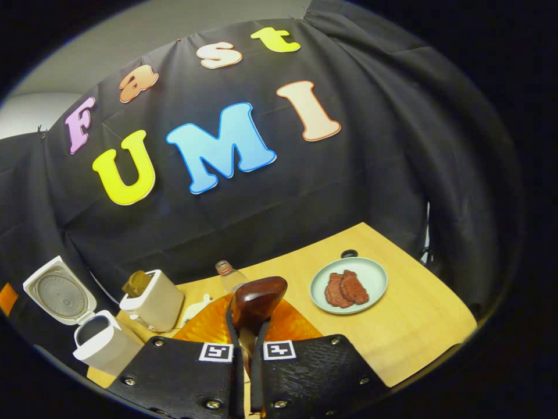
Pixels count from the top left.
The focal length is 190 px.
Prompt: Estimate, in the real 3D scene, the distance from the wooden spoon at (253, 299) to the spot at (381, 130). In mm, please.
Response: 874 millimeters

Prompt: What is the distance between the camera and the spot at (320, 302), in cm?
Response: 40.5 centimeters

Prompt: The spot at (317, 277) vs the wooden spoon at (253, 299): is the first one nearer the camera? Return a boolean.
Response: false

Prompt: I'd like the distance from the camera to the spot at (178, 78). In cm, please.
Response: 53.2 centimeters

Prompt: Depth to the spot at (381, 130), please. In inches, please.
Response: 26.2 inches

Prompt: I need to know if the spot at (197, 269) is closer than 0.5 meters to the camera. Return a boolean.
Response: false

